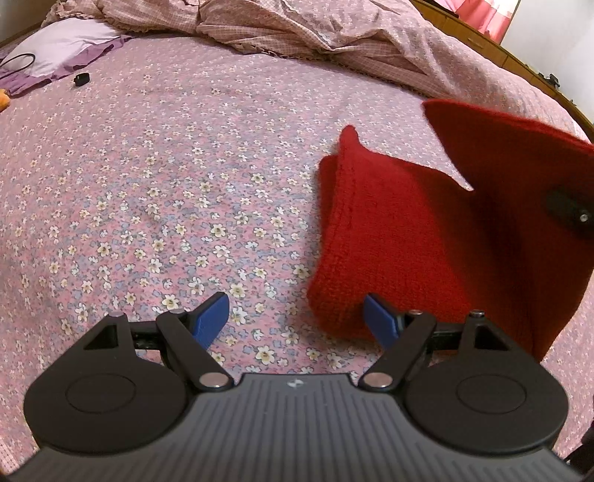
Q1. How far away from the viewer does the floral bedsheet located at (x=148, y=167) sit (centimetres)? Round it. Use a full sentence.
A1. Looking through the camera, the floral bedsheet located at (x=148, y=167) is about 24 centimetres away.

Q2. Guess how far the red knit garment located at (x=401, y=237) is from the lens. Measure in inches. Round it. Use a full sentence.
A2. In this image, the depth of the red knit garment located at (x=401, y=237) is roughly 7 inches.

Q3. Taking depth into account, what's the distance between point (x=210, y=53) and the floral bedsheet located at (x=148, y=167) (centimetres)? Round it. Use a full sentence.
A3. The segment joining point (x=210, y=53) and the floral bedsheet located at (x=148, y=167) has a length of 37 centimetres.

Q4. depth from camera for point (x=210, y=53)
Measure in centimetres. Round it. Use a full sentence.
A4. The z-distance from the camera to point (x=210, y=53) is 45 centimetres.

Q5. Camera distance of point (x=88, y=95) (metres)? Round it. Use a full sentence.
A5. Point (x=88, y=95) sits 0.29 metres from the camera.

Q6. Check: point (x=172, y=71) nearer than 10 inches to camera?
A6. No

